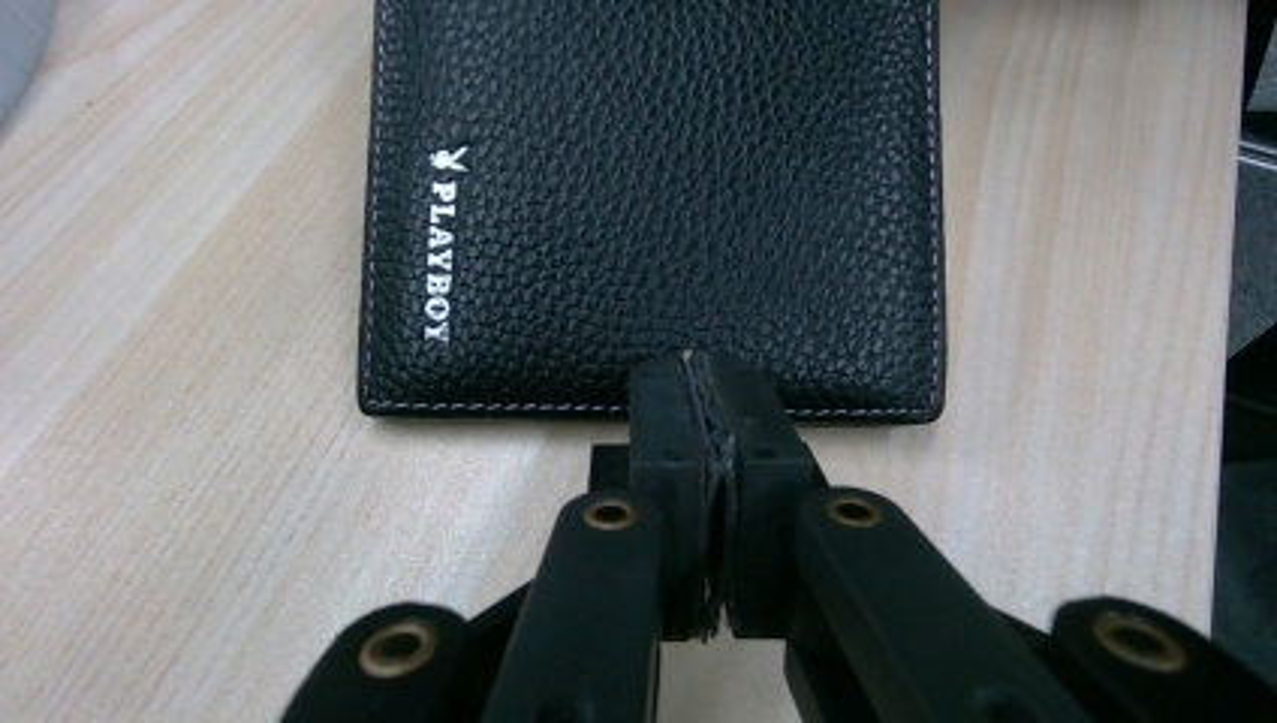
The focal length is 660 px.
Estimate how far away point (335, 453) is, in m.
0.12
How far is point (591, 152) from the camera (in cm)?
11.5
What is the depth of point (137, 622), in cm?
11.0
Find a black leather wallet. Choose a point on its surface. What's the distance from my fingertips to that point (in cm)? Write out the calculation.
Where the fingertips would meet: at (694, 405), depth ≈ 11.4 cm
Black leather wallet: at (655, 161), depth ≈ 11.6 cm
Ahead = object depth − fingertip depth = 11.6 − 11.4 = 0.2 cm
Right of the fingertips ≈ -0.7 cm
Down from the fingertips ≈ -4.3 cm
Straight-line distance = √(ahead² + right² + down²) = √(0.2² + (-0.7)² + (-4.3)²) = 4.4 cm
